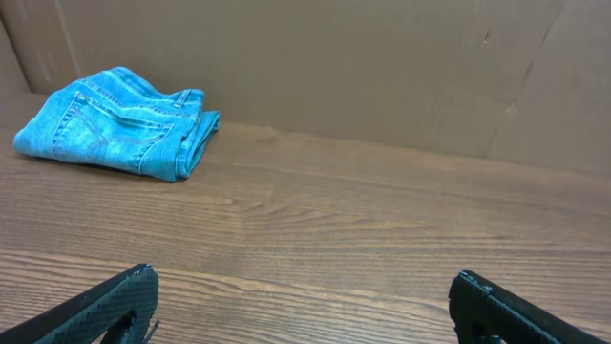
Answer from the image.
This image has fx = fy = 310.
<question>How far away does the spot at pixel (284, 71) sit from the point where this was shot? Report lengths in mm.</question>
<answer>558 mm.</answer>
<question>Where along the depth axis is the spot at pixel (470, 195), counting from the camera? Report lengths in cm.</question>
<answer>49.9 cm.</answer>
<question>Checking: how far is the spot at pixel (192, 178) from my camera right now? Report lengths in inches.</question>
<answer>16.8 in.</answer>
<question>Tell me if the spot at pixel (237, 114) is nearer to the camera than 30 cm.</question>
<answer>No.</answer>
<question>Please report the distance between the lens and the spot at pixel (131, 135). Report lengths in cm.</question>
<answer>43.2 cm.</answer>
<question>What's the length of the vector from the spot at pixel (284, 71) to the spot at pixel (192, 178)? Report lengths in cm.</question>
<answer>26.0 cm.</answer>
